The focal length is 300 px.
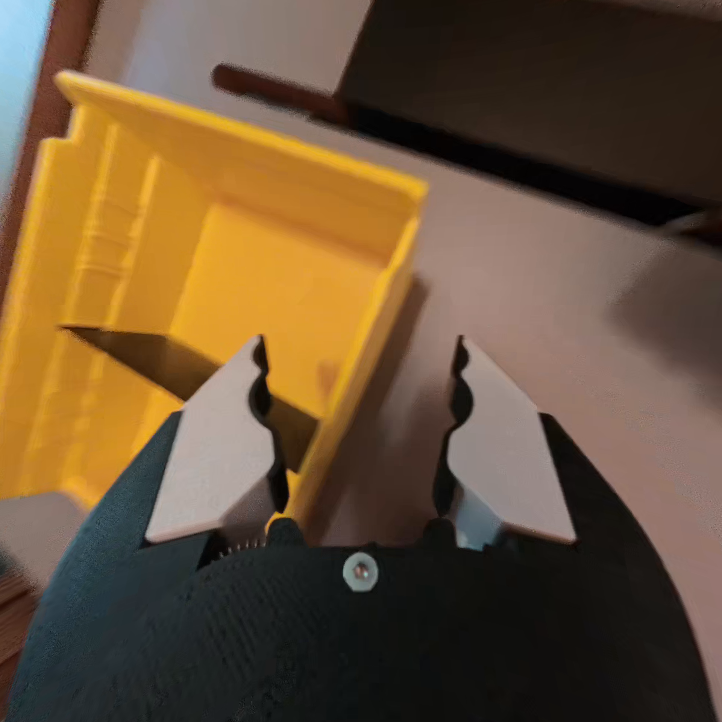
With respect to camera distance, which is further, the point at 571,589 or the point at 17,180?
the point at 17,180

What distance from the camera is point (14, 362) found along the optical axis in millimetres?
193

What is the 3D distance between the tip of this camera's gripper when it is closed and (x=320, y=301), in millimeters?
92

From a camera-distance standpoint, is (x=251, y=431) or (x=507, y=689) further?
(x=251, y=431)

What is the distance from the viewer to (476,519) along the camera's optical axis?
2.61 inches

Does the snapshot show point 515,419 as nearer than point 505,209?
Yes

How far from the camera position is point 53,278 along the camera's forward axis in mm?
192

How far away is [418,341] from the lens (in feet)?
0.705

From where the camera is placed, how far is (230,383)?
0.320 ft

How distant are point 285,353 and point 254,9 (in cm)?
27.5

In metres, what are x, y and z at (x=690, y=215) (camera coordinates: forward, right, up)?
(0.171, 0.186, 0.082)

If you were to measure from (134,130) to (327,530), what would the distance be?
0.305 m

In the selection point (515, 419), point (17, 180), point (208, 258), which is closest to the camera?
point (515, 419)

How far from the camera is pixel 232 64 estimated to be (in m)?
0.249

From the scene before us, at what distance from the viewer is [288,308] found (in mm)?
241

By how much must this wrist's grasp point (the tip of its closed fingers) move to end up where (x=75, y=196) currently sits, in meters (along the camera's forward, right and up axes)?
(0.032, -0.174, 0.086)

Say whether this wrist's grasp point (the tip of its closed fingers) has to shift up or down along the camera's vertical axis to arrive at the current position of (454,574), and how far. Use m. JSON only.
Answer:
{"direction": "down", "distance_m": 0.049}

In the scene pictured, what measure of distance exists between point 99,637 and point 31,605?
36.05 inches

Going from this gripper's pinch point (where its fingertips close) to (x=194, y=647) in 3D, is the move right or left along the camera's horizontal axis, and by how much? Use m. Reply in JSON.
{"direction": "left", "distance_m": 0.023}

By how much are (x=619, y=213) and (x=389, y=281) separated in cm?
16.7

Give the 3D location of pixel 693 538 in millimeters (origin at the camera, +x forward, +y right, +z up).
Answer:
(173, 190, -101)

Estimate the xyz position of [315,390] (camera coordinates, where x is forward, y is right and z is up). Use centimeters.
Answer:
(23.8, -3.6, -2.3)

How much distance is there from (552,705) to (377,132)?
0.942ft

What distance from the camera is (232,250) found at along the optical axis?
254mm

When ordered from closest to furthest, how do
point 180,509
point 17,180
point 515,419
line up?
point 180,509, point 515,419, point 17,180

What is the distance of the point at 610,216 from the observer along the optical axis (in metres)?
0.187

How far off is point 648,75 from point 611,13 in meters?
0.043
